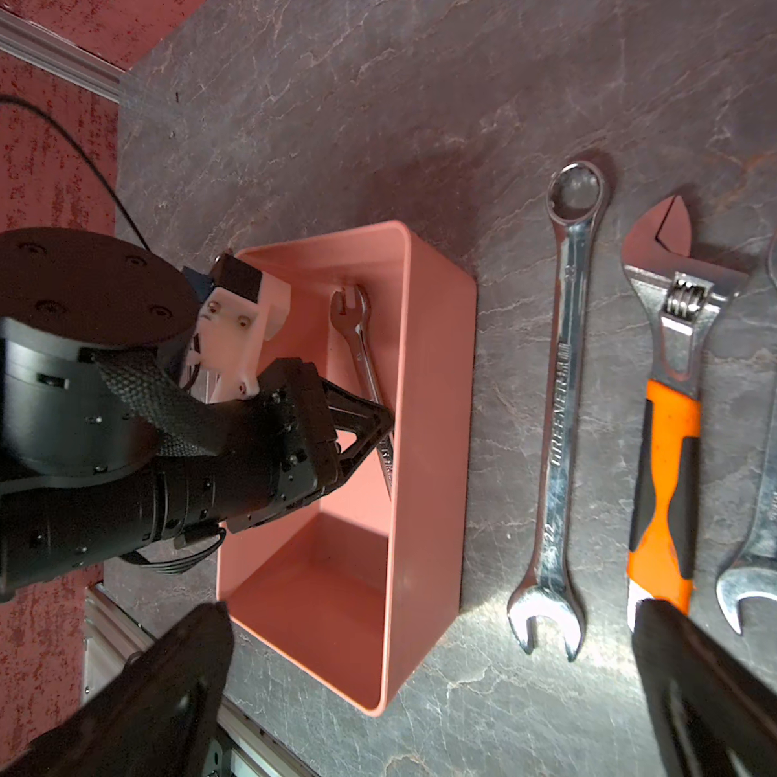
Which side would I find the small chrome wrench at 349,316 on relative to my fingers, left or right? Left.
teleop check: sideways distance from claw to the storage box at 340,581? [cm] Left: 6.8 cm.
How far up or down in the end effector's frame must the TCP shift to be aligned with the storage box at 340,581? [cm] Down: 19.3 cm.
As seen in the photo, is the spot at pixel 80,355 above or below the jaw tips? Above.
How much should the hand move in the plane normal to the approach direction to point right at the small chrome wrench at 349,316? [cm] Left: 6.3 cm, down: 2.4 cm.
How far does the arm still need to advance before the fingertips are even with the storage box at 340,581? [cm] 17.6 cm.
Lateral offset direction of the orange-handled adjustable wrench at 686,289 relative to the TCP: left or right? Right.
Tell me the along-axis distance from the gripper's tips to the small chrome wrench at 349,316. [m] 0.267 m.
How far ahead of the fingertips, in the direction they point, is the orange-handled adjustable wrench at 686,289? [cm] 14.4 cm.
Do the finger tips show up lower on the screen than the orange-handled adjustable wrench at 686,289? Yes.
